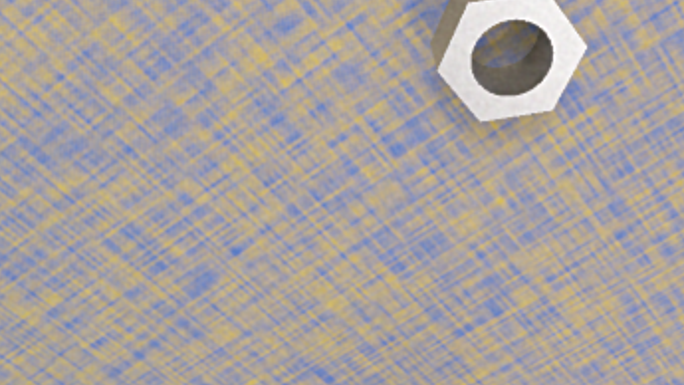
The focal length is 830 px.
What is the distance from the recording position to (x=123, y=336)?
325 millimetres

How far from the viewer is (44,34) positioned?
0.843ft

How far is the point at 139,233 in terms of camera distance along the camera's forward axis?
0.298 metres

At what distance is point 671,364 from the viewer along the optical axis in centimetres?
34.1

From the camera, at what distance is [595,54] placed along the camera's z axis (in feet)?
0.859

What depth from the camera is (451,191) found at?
0.290 m

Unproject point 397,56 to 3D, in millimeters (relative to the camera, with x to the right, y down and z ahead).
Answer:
(18, -43, 262)

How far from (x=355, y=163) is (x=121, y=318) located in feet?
0.359

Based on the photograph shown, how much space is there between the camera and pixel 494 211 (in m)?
0.295

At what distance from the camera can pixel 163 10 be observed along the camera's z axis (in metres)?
0.253

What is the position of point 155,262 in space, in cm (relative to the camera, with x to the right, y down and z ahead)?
(-6.6, 2.5, 30.6)
